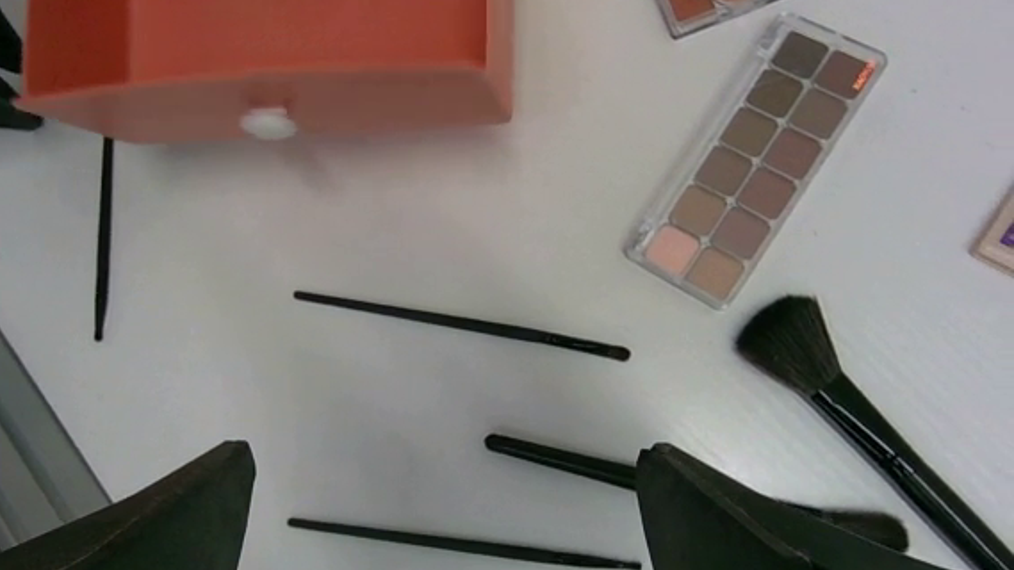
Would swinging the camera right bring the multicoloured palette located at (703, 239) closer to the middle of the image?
Yes
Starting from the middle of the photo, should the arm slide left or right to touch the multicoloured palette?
Right
